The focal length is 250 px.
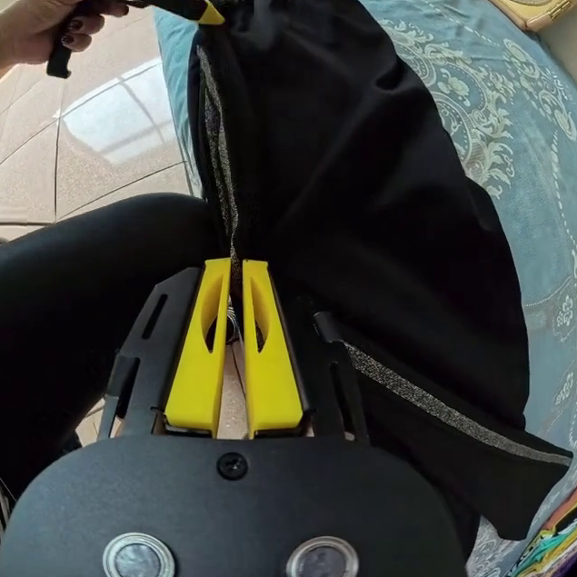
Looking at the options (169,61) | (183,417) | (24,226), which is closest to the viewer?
(183,417)

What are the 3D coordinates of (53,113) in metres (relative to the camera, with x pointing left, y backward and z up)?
(1.128, -0.706, 0.883)

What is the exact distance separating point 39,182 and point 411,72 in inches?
50.70

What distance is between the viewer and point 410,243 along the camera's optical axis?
172 mm

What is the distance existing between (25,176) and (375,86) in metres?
1.39

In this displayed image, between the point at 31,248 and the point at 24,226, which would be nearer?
the point at 31,248

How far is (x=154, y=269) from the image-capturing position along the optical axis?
0.16 metres

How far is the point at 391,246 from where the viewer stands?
17.3 cm

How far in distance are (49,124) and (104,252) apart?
4.516 feet

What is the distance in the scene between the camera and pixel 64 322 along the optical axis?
0.12 meters

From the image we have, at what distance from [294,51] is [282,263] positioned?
0.18m

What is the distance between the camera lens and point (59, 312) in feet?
0.39

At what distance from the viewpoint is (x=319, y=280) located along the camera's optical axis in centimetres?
17.4

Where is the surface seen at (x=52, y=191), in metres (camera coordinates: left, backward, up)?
(0.920, -0.671, 0.384)

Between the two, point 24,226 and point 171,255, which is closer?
point 171,255

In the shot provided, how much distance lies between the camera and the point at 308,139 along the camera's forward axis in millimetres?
164

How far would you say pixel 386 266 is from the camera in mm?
175

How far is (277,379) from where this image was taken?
0.237 ft

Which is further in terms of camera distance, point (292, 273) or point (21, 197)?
point (21, 197)

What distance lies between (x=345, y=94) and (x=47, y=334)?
0.28 metres

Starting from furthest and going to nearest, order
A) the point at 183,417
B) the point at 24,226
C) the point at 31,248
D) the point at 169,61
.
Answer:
the point at 24,226 → the point at 169,61 → the point at 31,248 → the point at 183,417

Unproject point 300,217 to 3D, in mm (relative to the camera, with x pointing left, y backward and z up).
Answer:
(-9, -167, 47)
